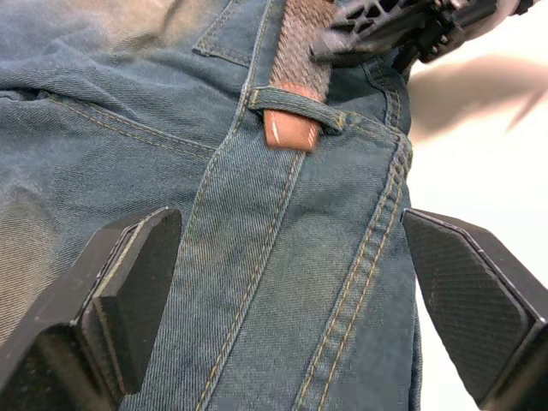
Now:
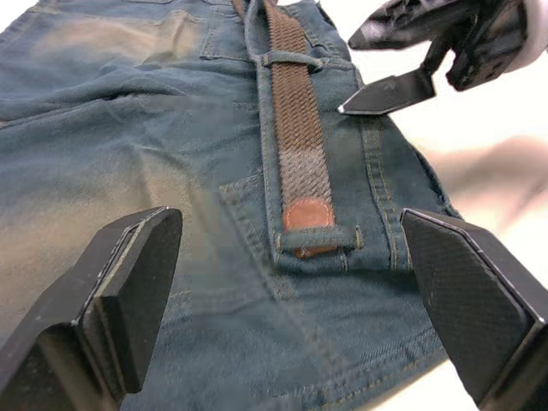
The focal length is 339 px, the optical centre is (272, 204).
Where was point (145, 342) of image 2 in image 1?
on the gripper
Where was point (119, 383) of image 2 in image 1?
on the gripper
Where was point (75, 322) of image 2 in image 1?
on the gripper
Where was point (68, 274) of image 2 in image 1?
on the gripper
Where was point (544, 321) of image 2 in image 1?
on the gripper
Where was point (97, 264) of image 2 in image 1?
on the gripper
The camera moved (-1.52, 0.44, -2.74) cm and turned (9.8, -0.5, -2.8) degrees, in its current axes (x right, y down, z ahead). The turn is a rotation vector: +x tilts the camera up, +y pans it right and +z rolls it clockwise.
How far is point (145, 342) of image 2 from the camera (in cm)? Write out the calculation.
In image 1: it moves with the camera, so can't triangulate
Depth ≈ 7.2 cm
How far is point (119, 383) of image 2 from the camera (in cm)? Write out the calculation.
In image 1: it moves with the camera, so can't triangulate
Depth ≈ 6.6 cm
